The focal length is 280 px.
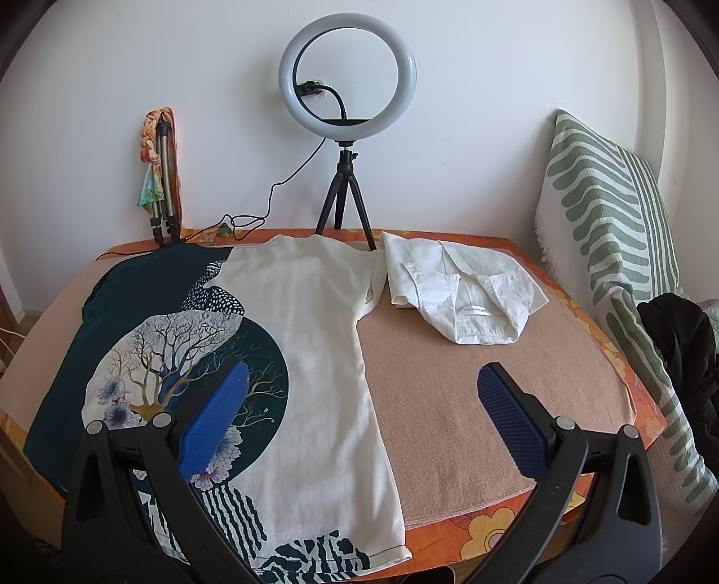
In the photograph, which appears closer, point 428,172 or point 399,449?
point 399,449

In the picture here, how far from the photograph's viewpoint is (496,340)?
33.7cm

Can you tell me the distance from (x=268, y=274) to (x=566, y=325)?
52.3 centimetres

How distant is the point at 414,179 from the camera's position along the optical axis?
60.9 cm

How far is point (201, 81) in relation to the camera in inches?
16.44

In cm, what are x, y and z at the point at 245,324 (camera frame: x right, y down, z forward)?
(-15.5, 5.5, 34.2)

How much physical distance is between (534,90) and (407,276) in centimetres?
63.2

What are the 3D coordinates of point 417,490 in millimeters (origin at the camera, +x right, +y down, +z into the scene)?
(48, 177, 184)

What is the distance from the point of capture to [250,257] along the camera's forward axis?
19.73 inches

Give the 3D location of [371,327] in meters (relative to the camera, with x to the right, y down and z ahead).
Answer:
(0.013, 0.059, 0.364)

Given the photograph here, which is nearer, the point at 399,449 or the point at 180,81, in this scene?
the point at 399,449

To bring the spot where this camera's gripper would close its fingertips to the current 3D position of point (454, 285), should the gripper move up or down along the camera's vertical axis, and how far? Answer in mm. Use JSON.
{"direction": "up", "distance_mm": 34}

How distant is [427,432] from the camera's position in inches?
9.24

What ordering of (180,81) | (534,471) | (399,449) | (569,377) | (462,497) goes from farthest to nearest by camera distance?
(180,81) → (569,377) → (399,449) → (462,497) → (534,471)

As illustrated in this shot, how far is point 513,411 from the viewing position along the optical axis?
75 mm

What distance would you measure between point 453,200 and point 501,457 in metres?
0.587

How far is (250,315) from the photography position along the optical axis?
361 millimetres

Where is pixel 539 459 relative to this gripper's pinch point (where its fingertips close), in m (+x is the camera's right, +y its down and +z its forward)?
(0.050, 0.014, -0.075)

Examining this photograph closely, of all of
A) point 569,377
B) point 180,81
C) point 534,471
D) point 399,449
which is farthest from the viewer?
point 180,81

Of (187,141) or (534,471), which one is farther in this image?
(187,141)

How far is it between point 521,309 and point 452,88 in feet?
1.639

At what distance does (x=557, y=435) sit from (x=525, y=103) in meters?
0.763

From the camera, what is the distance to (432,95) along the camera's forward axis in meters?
0.498

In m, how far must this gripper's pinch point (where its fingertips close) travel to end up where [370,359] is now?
0.194

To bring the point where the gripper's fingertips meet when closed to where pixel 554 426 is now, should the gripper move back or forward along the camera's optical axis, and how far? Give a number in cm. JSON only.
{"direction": "back", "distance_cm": 7.0}

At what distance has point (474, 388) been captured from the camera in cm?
27.9

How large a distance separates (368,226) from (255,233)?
0.273m
